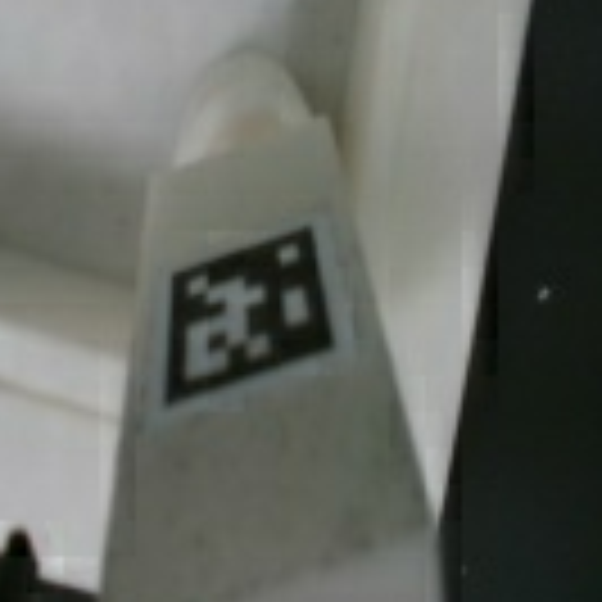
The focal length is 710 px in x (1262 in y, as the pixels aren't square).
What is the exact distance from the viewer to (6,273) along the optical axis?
0.489 ft

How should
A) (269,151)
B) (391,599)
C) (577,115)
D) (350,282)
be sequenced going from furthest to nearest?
(577,115) > (269,151) > (350,282) > (391,599)

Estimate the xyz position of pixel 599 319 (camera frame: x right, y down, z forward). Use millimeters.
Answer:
(73, 2, 177)

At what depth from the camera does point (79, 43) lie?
152 mm

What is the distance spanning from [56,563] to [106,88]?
5.7 centimetres

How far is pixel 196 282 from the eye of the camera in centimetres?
9.3

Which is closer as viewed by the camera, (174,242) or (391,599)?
(391,599)

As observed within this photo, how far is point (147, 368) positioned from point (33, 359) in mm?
64

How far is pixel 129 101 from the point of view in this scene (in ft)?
0.509

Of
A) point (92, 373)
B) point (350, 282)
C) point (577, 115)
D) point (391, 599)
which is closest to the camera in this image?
point (391, 599)

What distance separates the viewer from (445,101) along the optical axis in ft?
0.440

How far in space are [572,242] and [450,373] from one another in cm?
4.8

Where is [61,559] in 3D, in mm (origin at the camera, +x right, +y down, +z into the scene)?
(-47, 29, 143)

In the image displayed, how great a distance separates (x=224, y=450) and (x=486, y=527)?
12.5cm

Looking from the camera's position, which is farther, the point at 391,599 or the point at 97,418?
the point at 97,418

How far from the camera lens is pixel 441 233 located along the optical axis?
0.454 feet

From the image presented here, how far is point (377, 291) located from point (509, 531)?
0.067 meters

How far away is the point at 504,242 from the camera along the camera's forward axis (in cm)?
17.1

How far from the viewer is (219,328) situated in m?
0.086

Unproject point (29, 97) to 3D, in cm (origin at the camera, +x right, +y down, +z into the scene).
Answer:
(-5.9, -2.5, 15.3)

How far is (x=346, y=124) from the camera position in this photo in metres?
0.155

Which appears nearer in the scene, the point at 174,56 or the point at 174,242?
the point at 174,242

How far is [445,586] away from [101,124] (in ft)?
0.347
